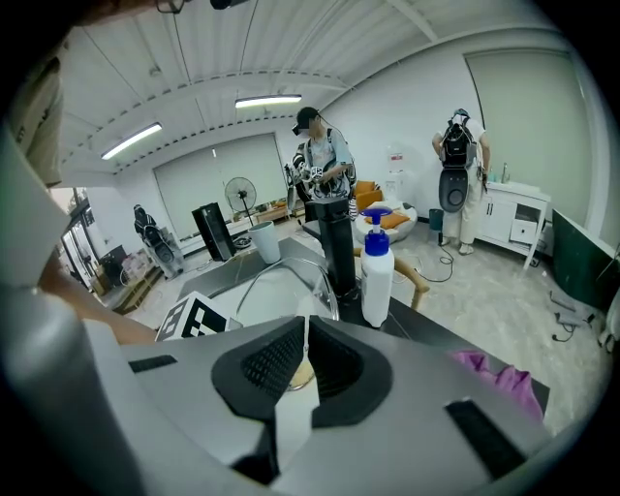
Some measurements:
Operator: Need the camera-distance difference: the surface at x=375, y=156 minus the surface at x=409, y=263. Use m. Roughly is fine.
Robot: 1.1
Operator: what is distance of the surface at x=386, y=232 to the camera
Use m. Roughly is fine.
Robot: 1.7
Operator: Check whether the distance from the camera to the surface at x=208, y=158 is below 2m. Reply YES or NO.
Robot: NO
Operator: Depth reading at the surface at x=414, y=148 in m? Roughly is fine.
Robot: 1.8
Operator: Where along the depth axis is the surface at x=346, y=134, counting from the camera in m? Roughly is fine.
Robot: 2.8
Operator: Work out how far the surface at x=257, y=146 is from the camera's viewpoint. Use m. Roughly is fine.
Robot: 3.6
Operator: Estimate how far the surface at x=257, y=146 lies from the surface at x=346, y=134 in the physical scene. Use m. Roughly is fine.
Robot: 2.5
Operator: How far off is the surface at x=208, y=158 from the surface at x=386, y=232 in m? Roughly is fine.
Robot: 4.5
